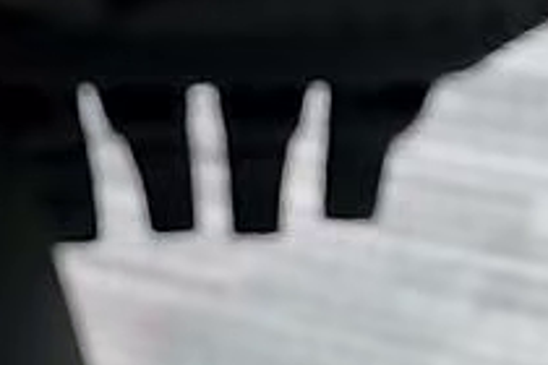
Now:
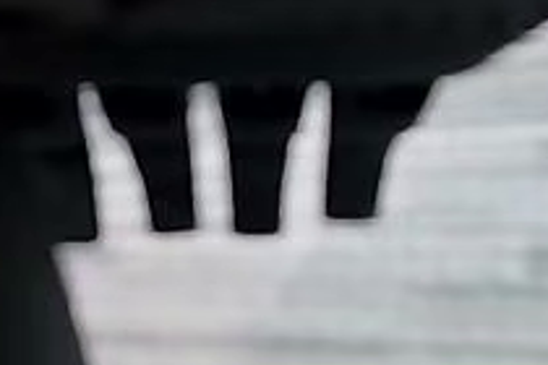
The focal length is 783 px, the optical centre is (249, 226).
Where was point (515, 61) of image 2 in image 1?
[477, 185]
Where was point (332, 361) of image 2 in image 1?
out of view
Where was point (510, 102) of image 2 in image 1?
[465, 227]
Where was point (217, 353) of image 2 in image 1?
out of view
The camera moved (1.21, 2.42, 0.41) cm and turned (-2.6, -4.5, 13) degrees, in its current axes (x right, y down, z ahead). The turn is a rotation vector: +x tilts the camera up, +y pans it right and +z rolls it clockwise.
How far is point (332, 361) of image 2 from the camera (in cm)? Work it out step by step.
Match in image 1: out of view, so can't triangulate
Depth ≈ 59.8 cm
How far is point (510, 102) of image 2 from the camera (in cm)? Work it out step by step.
Match in image 1: (465, 227)
Lens distortion: small
With the camera's turn undone = (465, 227) rotated by (2.6, 4.5, -13) degrees = (523, 134)
Shift in y = 134 − 102 = 32 px
Pixels from centre = 134 − 226 = -92 px
Depth = (focal length × move down − pixels from centre × move ahead) / shift = (783 × 2.42 − (-92) × 0.41) / 32 = (1894.86 − (-37.72)) / 32 = 1932.58 / 32 = 60.4 cm
